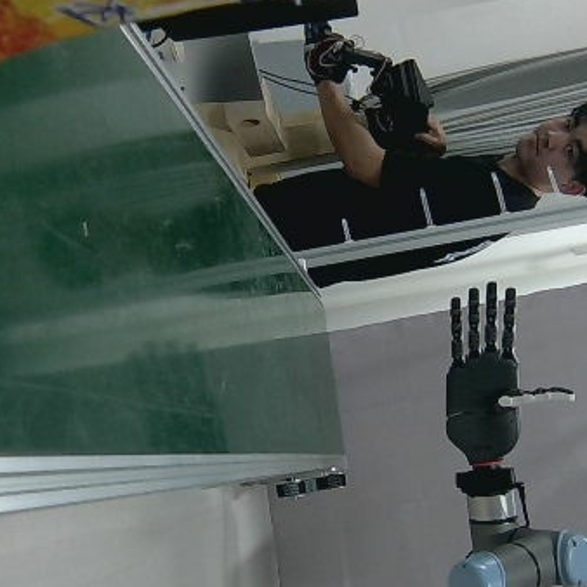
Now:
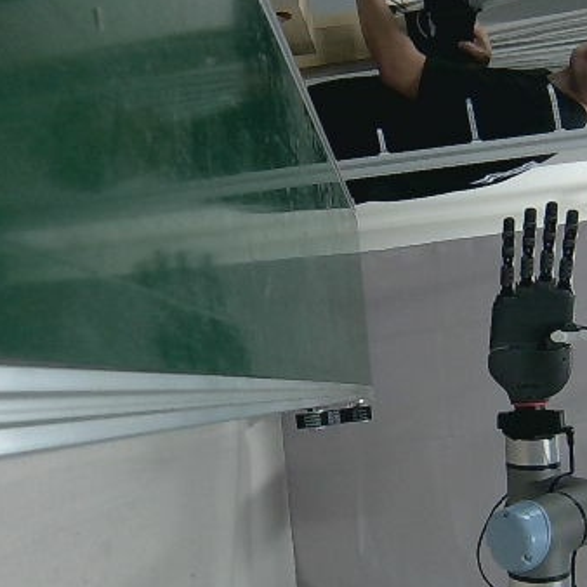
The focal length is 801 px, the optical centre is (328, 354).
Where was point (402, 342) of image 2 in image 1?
[375, 413]
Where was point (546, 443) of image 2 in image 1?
[502, 499]
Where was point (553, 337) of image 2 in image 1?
[500, 402]
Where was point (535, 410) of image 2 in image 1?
[491, 469]
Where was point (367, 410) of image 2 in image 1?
[341, 478]
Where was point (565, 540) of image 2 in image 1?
[520, 586]
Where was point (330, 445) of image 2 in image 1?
[313, 512]
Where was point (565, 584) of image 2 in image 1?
out of view
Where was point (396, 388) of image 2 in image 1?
[372, 455]
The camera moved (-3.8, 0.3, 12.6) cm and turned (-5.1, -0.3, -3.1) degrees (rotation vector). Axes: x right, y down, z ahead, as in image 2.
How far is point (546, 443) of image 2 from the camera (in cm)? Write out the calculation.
Same point in image 1: (502, 499)
Lens distortion: small
Corrected for the turn = (502, 499) rotated by (5.1, 0.3, 3.1) degrees = (498, 436)
Disparity in x = 498 - 546 = -48 px
Pixels from centre = 498 - 328 = 170 px
Depth = (focal length * move right - pixels from centre * move ahead) / disparity = (801 * (-3.8) - 170 * 12.6) / (-48) = (-3043.8 - 2142) / (-48) = -5185.8 / (-48) = 108.0 cm
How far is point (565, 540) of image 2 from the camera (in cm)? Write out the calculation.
Same point in image 1: (520, 586)
Lens distortion: small
Corrected for the turn = (520, 586) rotated by (5.1, 0.3, 3.1) degrees = (510, 521)
Disparity in x = 510 - 565 = -55 px
Pixels from centre = 510 - 328 = 182 px
Depth = (focal length * move right - pixels from centre * move ahead) / disparity = (801 * (-3.8) - 182 * 12.6) / (-55) = (-3043.8 - 2293.2) / (-55) = -5337 / (-55) = 97.0 cm
